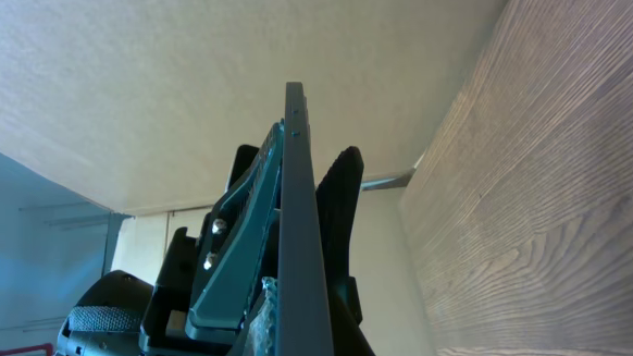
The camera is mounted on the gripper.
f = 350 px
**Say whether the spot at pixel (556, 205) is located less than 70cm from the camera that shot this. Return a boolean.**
True

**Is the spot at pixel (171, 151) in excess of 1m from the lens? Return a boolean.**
False

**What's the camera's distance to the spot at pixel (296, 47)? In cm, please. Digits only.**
43.4

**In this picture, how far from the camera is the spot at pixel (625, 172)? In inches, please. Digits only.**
11.7

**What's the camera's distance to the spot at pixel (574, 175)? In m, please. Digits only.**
0.351

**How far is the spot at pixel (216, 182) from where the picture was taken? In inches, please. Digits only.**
31.5

